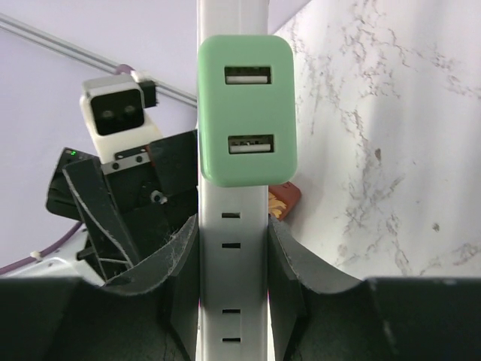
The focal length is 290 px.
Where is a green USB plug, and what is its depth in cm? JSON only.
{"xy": [248, 144], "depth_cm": 10.9}
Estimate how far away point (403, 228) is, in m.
0.256
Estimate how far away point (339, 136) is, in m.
0.360
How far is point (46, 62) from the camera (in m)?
0.808
